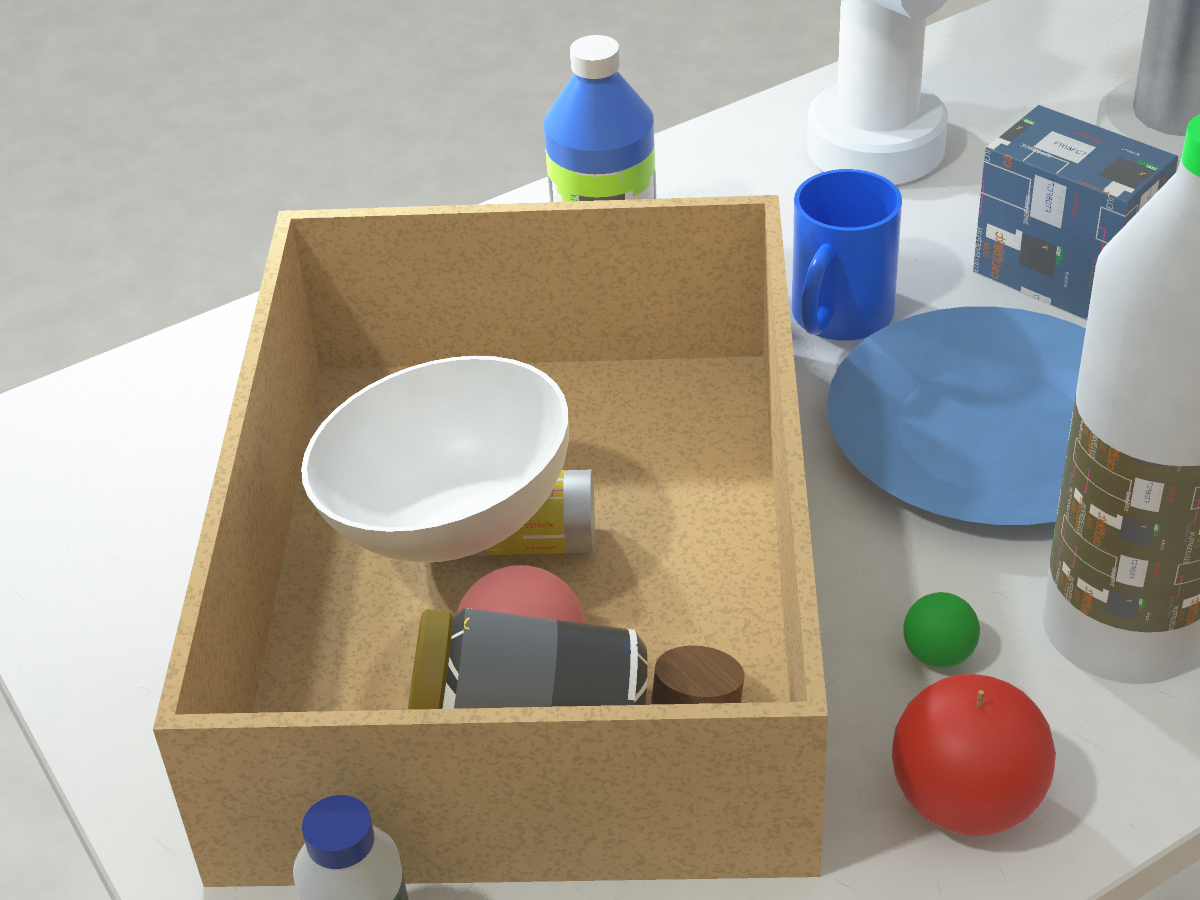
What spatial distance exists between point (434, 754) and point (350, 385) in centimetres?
39.8

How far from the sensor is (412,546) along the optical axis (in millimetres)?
962

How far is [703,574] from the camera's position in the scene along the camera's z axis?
3.489 feet

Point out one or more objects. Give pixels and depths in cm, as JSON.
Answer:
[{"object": "ball", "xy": [941, 630], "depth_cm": 98.2}, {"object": "plate", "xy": [963, 411], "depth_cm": 115.3}]

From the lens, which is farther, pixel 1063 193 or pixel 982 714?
pixel 1063 193

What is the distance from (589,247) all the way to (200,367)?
273mm

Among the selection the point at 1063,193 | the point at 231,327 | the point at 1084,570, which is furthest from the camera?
the point at 231,327

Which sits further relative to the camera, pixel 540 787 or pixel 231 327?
pixel 231 327

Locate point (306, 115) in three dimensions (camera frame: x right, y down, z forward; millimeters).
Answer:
(-436, -497, 2821)

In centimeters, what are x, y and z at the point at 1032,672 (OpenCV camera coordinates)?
(22.8, 11.7, 100.3)

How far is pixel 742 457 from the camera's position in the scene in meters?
1.133

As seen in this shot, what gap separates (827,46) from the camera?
2.893 metres

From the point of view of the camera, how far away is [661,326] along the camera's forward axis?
1.188 m

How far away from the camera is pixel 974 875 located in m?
0.911

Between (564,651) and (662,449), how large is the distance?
0.878 feet

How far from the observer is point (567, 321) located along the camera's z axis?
46.71 inches

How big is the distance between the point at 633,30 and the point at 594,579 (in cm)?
202.8

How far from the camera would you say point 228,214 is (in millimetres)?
2640
